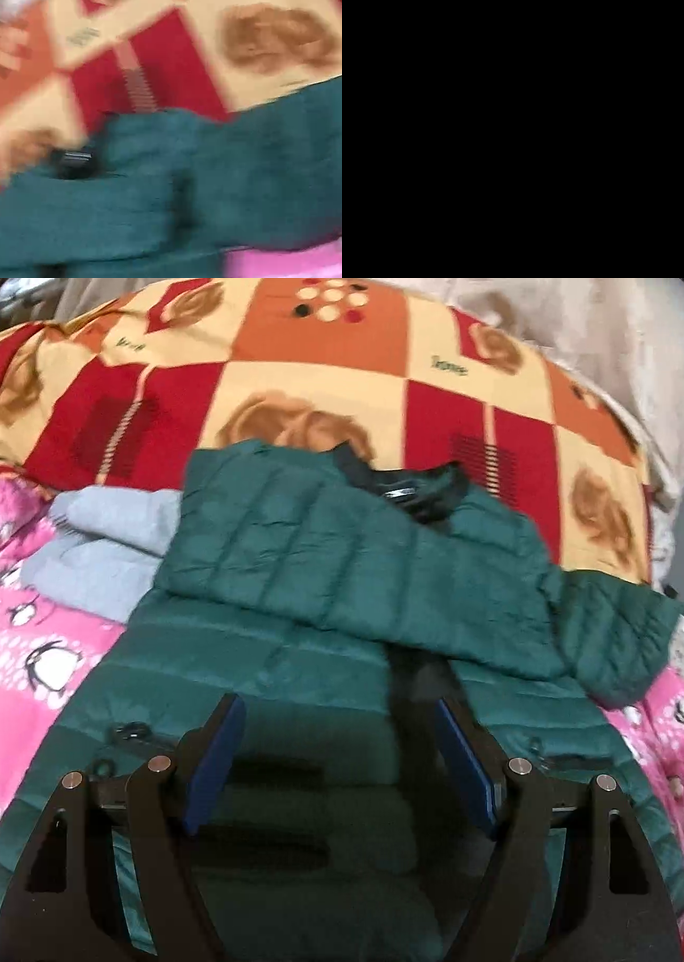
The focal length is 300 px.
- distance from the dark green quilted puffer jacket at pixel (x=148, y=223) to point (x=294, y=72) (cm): 32
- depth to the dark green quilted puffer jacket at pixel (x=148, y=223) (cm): 40
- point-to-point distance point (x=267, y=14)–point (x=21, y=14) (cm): 56
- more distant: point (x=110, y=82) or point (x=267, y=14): point (x=110, y=82)
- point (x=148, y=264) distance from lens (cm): 34
